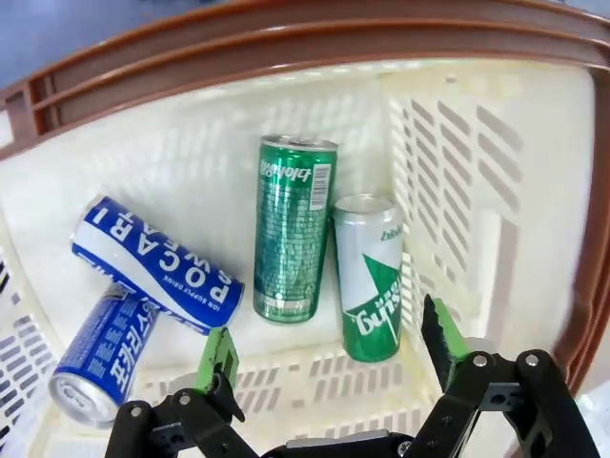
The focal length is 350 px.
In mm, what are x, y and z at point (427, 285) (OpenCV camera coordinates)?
(85, 36, 229)

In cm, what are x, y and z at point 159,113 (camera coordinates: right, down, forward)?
(-10.5, -8.7, 22.4)

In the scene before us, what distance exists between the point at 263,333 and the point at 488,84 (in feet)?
0.888

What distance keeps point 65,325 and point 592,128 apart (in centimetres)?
41.2

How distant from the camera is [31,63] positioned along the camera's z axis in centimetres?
19.8

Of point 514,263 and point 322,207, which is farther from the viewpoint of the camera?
point 322,207

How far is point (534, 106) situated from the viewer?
87mm

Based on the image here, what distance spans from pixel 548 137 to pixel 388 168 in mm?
172

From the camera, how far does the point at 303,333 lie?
12.29 inches

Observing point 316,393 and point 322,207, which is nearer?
point 322,207

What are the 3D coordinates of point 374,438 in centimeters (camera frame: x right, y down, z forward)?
(1.8, 5.2, 7.7)

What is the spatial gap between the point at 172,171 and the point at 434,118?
0.185 meters

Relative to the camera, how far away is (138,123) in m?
0.226

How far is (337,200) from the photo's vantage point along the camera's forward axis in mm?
258

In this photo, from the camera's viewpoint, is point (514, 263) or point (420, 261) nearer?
point (514, 263)

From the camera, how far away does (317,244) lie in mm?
232

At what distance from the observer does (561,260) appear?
3.47 inches

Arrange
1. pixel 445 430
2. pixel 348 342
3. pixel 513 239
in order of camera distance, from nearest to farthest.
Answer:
pixel 445 430 → pixel 513 239 → pixel 348 342

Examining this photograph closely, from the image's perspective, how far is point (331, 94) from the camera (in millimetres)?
232

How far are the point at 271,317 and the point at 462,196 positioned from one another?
16.0cm

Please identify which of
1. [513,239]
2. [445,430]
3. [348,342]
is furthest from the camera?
[348,342]

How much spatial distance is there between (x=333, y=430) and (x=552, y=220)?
0.710ft

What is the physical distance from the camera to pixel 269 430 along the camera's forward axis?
241 millimetres
